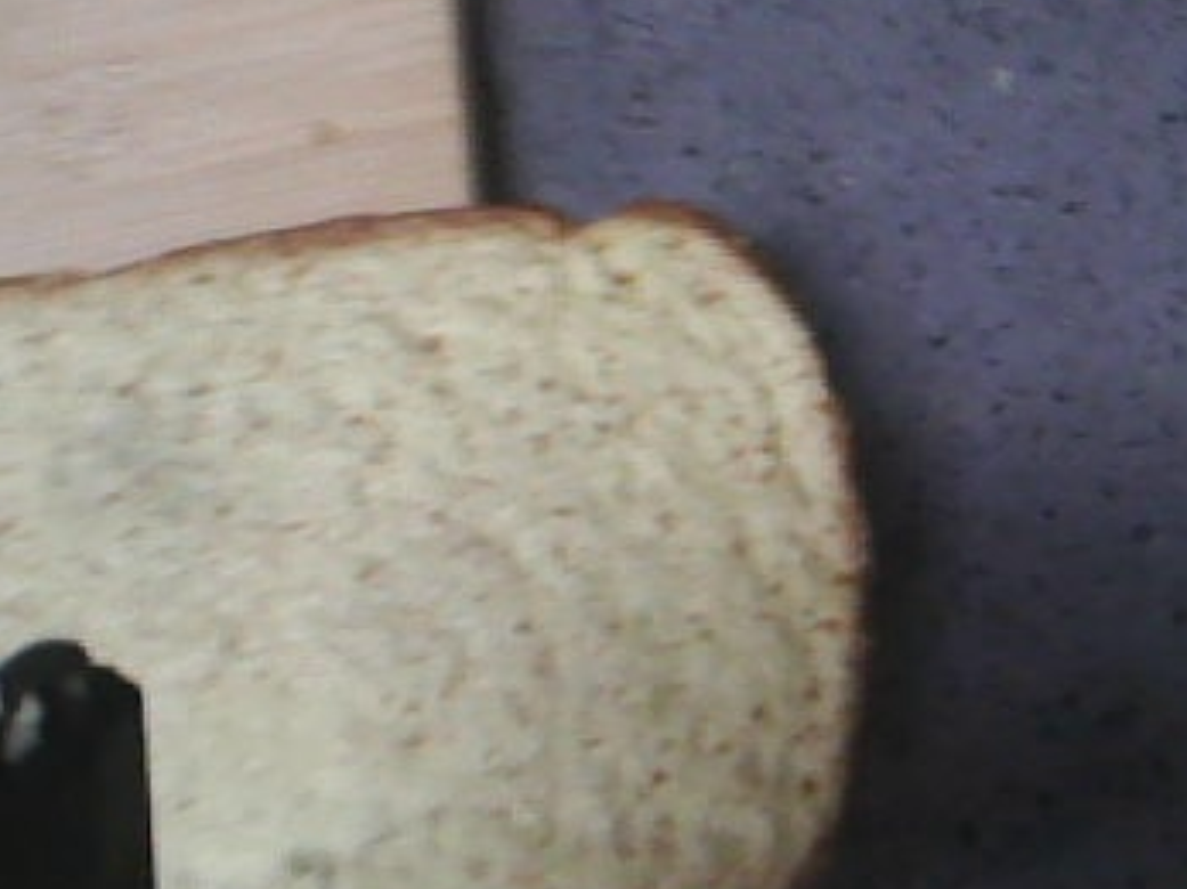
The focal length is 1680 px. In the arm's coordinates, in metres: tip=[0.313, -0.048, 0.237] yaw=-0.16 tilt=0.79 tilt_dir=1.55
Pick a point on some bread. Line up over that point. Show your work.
Bread: pixel (330, 620)
Where the gripper would land: (798, 880)
Offset right in the picture ≈ -0.061 m
Offset up in the picture ≈ 0.034 m
Picture right, in the arm's axes = (cos(yaw), sin(yaw)) = (cos(-0.16), sin(-0.16)) = (0.987, -0.159)
Picture up, in the arm's axes = (-sin(yaw), cos(yaw)) = (0.159, 0.987)
Move = offset right × picture right + offset up × picture up = -0.061 × (0.987, -0.159) + 0.034 × (0.159, 0.987) = (-0.055, 0.043) m
Goal = tip + move = (0.313, -0.048) + (-0.055, 0.043) = (0.258, -0.005) m
Distance to move = √((-0.055)² + 0.043²) = 0.070 m
Lined up to begin with (within 0.02 m)? 0.070 ≥ 0.02, so no
